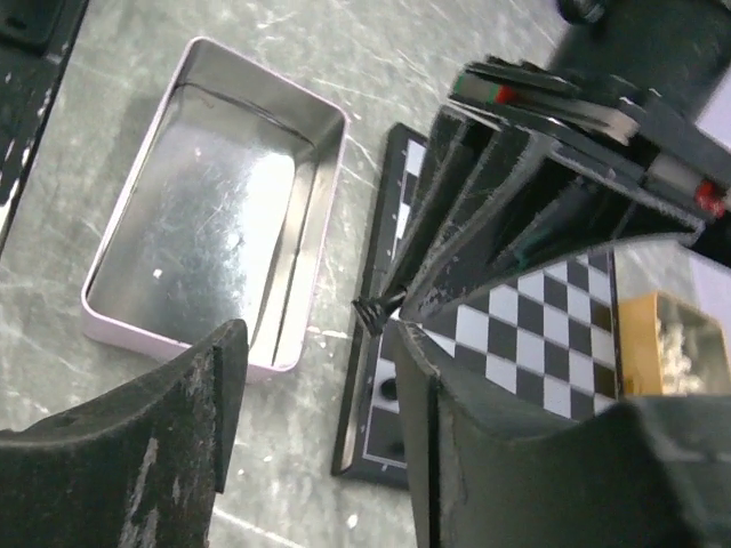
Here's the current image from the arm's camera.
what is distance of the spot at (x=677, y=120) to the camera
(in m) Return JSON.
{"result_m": 0.155}
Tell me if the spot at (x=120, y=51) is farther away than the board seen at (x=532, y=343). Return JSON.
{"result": false}
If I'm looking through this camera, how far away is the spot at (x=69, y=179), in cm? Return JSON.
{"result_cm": 28.2}
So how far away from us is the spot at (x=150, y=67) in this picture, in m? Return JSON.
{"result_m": 0.333}
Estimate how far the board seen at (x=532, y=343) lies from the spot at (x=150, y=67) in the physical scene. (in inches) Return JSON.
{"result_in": 14.2}
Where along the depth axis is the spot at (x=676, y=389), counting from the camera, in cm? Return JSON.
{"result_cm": 50.2}
